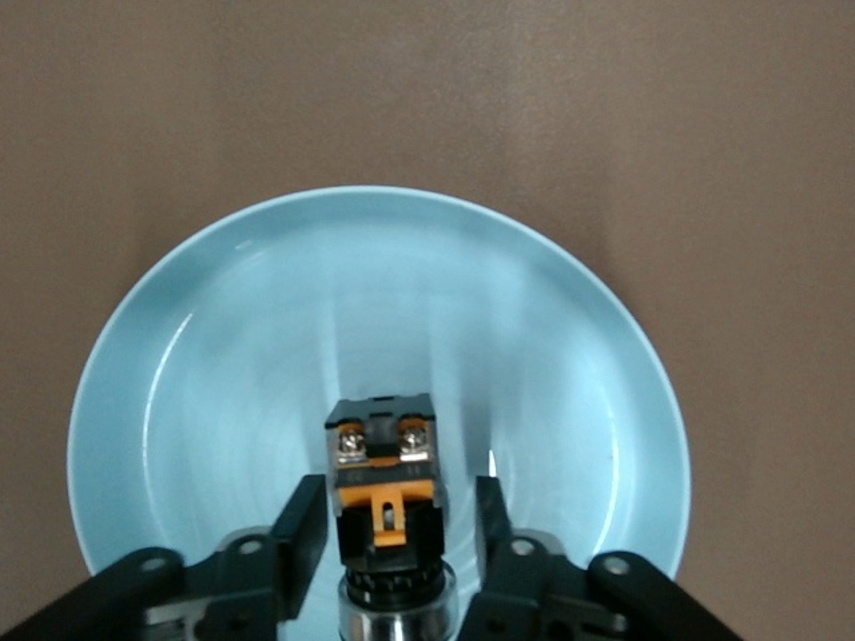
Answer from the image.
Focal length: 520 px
Q1. Left or right: where is the blue plate near column 269, row 335 relative to the jaws?
A1. Left

Q2. What 3D move, in the hand's own frame, puts the fingertips on the switch near column 385, row 482?
A2. Left 0.2 cm / up 2.4 cm / back 2.8 cm

Q3. In the wrist image, what vertical offset does the blue plate near column 269, row 335 have from the end effector's pointing axis?
A3. Up 5.9 cm

